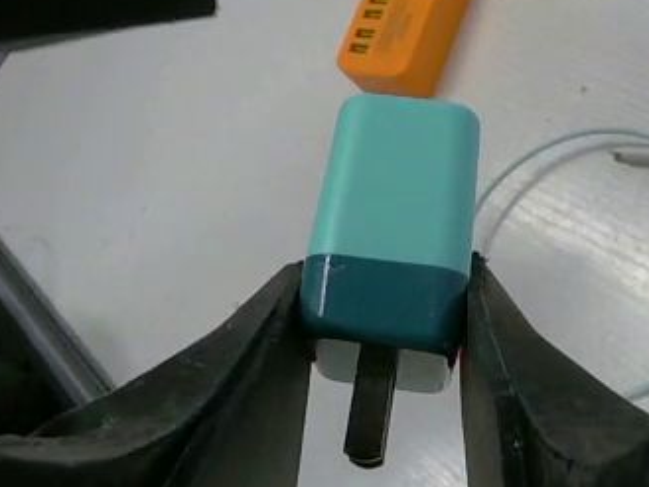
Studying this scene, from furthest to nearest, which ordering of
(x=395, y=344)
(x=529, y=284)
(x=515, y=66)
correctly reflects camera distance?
(x=515, y=66), (x=529, y=284), (x=395, y=344)

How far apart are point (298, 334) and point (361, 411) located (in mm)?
22

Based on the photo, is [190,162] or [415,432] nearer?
[415,432]

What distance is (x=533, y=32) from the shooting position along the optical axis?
39.5 cm

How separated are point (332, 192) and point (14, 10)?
0.491 feet

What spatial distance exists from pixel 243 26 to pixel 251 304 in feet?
1.444

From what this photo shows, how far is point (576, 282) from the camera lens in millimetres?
340

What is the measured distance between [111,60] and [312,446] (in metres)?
0.584

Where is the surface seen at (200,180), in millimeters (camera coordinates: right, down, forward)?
(-78, -41, 503)

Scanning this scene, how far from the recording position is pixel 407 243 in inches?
4.93

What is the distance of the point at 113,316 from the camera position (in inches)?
20.00

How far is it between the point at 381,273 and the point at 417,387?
0.037 metres

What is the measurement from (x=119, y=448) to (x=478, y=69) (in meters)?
0.396

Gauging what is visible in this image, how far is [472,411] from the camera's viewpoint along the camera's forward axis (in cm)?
8.1

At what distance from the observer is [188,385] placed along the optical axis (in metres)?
0.090

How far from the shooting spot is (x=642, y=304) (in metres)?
0.320

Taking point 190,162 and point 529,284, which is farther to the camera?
point 190,162

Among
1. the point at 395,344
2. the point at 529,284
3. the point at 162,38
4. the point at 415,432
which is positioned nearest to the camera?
the point at 415,432

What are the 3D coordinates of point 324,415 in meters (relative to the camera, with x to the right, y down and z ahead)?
(0.000, 0.017, 0.081)

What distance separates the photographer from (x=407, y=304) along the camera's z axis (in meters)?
0.122

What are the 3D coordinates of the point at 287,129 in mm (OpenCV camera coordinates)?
(-22, -70, 475)

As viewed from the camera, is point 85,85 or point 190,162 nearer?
point 190,162

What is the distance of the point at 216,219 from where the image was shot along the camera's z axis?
0.484 m
